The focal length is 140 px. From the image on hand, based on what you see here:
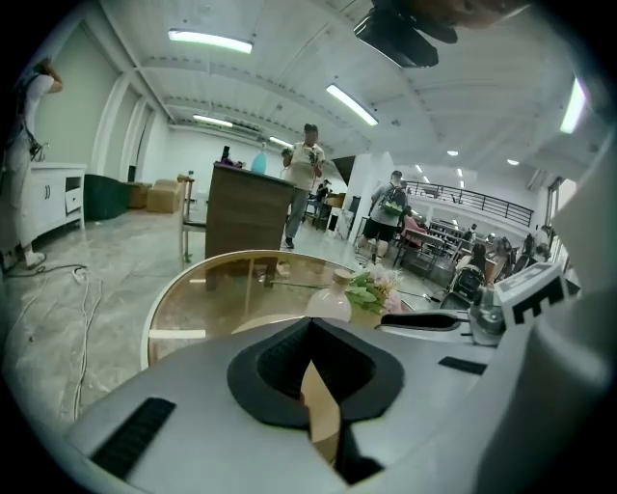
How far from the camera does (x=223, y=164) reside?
598mm

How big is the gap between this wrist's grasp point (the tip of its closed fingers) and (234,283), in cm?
37.1

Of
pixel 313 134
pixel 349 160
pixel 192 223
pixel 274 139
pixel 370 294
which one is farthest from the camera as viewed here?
pixel 349 160

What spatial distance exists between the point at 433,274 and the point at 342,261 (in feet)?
6.49

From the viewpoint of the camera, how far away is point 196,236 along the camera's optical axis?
4.954 feet

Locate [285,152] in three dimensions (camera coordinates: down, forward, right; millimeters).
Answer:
(-1196, 1673, -290)

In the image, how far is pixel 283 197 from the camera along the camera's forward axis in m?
0.84

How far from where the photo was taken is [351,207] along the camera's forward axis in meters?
4.17

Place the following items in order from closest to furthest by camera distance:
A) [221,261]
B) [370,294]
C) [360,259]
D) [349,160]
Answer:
[370,294], [221,261], [360,259], [349,160]

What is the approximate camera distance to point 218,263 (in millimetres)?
354

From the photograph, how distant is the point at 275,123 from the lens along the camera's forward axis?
11.315ft

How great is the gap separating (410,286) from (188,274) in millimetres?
2342

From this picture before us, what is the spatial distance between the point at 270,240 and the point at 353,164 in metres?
4.82

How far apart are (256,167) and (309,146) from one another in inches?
52.36

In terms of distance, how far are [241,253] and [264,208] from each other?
444 millimetres

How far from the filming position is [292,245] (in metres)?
2.08

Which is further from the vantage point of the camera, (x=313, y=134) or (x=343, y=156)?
(x=343, y=156)

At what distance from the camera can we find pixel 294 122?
10.640 ft

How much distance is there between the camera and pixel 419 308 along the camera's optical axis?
1223 mm

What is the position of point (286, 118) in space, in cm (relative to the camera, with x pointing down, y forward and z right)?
(-338.8, 310.0, -57.2)

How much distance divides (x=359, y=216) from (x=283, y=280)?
3.48 metres

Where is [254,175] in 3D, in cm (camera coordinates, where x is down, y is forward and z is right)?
(-37.3, 69.7, -28.1)

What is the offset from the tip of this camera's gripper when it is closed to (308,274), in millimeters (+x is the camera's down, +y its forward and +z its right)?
(58, 445, -10)

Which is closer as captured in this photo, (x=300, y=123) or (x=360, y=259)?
(x=360, y=259)

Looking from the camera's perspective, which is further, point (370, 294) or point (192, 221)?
point (192, 221)

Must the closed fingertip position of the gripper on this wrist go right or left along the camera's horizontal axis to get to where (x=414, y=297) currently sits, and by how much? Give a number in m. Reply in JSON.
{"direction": "right", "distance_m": 1.244}

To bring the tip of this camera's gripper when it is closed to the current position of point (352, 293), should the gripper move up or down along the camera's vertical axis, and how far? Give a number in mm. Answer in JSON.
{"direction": "down", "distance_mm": 51}
